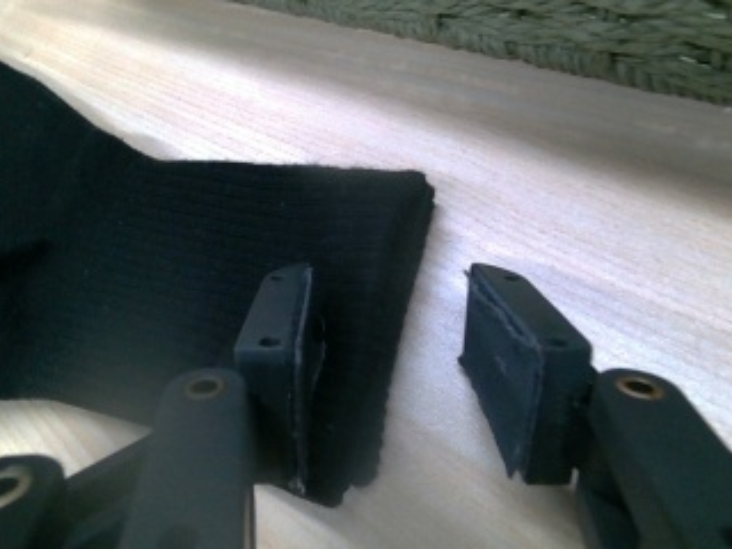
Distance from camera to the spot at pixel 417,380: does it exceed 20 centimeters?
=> no
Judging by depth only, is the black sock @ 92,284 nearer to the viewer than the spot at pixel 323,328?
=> no
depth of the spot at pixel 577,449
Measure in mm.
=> 72 millimeters
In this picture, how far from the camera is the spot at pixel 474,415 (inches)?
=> 4.2 inches
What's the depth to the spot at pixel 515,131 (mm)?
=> 129 millimeters
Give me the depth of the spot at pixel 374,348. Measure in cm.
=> 9.7 centimeters
